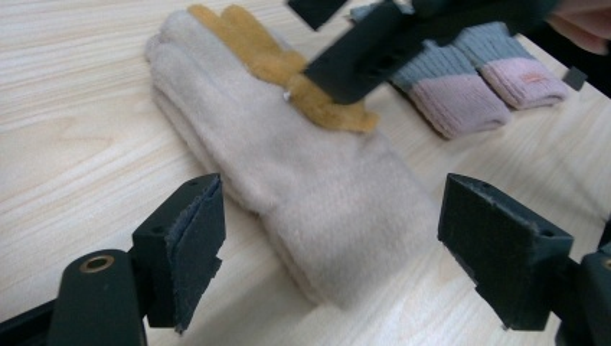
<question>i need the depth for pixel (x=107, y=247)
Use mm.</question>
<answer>approximately 136 millimeters</answer>
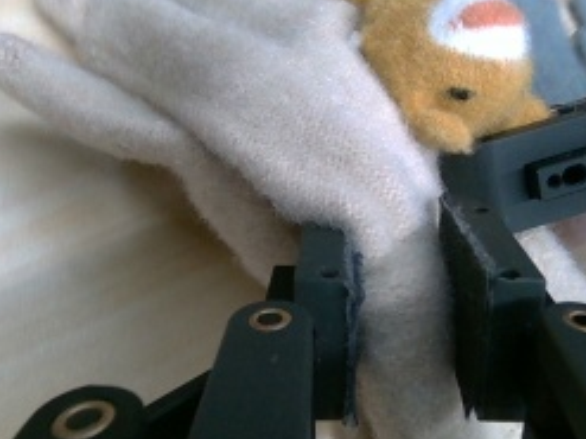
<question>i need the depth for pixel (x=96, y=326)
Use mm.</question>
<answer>approximately 144 millimeters</answer>
